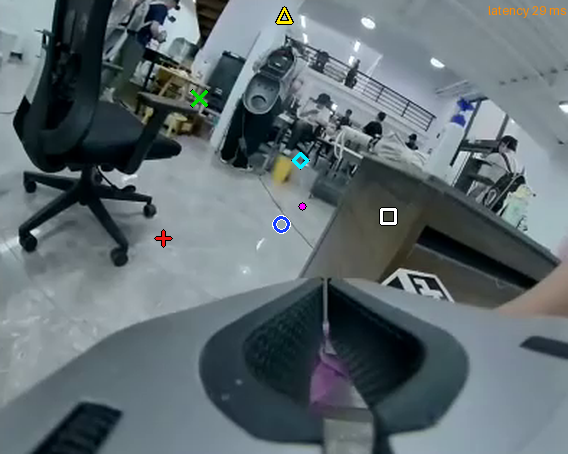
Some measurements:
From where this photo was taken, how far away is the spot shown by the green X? 2.53 metres
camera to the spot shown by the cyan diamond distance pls 3.23 metres
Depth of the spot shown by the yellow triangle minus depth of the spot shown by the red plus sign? 1.00 metres
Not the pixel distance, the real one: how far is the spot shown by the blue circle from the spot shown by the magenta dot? 0.61 metres
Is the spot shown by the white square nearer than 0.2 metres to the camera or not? No
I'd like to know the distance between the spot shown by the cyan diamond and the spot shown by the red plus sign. 2.58 metres
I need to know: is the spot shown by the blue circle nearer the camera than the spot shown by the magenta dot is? Yes
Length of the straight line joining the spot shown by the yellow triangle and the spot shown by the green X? 1.63 metres
